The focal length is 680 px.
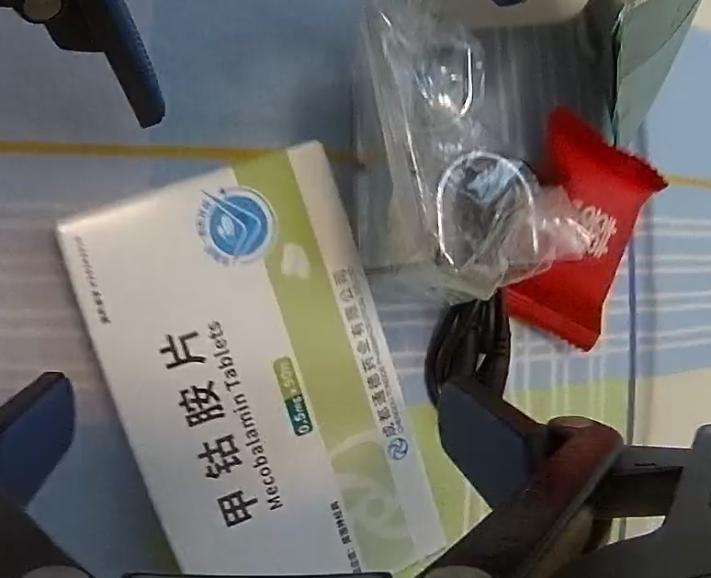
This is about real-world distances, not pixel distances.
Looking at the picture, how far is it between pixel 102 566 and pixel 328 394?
72 mm

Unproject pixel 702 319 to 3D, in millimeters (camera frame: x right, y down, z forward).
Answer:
(130, 14, 237)

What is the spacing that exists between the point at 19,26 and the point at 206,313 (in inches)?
3.42

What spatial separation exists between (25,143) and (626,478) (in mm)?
145

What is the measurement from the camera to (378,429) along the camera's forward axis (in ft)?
0.595

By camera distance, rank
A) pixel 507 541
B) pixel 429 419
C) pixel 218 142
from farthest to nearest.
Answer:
1. pixel 429 419
2. pixel 218 142
3. pixel 507 541

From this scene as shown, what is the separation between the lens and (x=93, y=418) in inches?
6.17

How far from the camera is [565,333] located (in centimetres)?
19.5

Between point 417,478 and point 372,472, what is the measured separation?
1.4 centimetres

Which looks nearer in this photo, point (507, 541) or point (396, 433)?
point (507, 541)

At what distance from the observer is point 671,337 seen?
23.0cm

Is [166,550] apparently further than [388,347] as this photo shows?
No

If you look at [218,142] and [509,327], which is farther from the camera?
[509,327]

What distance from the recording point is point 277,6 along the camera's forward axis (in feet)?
0.581

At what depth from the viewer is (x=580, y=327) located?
0.194m

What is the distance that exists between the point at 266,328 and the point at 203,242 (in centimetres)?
2.6

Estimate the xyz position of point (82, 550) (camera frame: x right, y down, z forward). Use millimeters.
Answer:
(-65, 67, 154)

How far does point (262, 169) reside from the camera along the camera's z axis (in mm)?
170

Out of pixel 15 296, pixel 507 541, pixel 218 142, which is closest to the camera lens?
pixel 507 541

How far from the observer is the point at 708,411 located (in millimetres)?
238

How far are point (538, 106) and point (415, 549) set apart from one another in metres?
0.134

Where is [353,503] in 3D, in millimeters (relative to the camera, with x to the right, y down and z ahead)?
(1, 57, 178)

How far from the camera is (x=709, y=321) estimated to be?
0.238 metres
